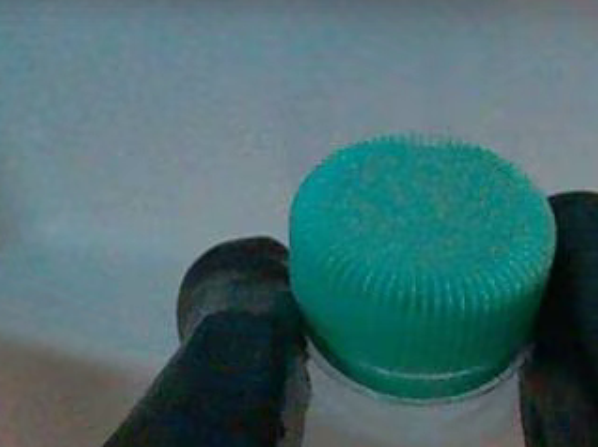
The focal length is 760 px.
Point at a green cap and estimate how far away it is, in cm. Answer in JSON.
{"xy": [424, 237], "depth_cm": 8.2}
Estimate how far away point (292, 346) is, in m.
0.081
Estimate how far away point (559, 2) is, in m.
0.197
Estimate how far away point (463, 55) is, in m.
0.220
